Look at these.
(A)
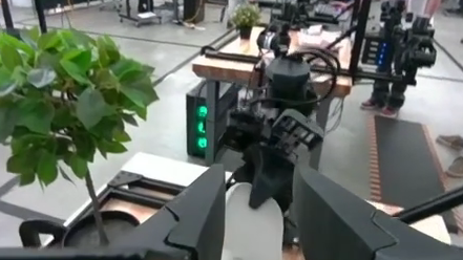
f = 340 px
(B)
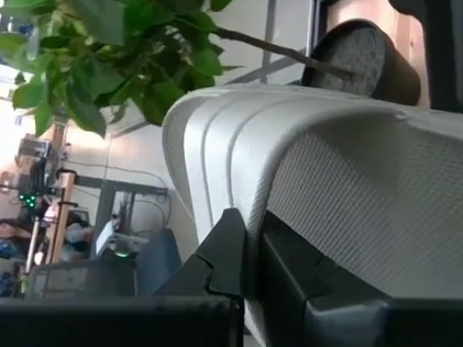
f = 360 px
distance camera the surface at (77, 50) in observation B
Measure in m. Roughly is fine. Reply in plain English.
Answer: The distance between the lens and the surface at (77, 50) in observation B is 0.2 m.
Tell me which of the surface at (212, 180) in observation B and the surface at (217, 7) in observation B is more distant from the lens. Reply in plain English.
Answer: Of the surface at (212, 180) in observation B and the surface at (217, 7) in observation B, the camera is farther from the surface at (217, 7) in observation B.
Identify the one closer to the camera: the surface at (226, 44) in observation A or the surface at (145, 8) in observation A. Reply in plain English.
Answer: Of the surface at (226, 44) in observation A and the surface at (145, 8) in observation A, the lower depth value goes to the surface at (226, 44) in observation A.
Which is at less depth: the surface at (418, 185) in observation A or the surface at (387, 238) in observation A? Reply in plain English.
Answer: Looking at the surface at (418, 185) in observation A and the surface at (387, 238) in observation A, what sits nearer the lens is the surface at (387, 238) in observation A.
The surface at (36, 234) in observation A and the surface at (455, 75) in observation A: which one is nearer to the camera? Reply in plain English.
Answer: Between the surface at (36, 234) in observation A and the surface at (455, 75) in observation A, the one that comes first in depth is the surface at (36, 234) in observation A.
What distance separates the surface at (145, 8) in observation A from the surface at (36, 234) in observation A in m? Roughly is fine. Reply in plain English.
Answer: The real-world distance between the surface at (145, 8) in observation A and the surface at (36, 234) in observation A is approximately 6.1 m.
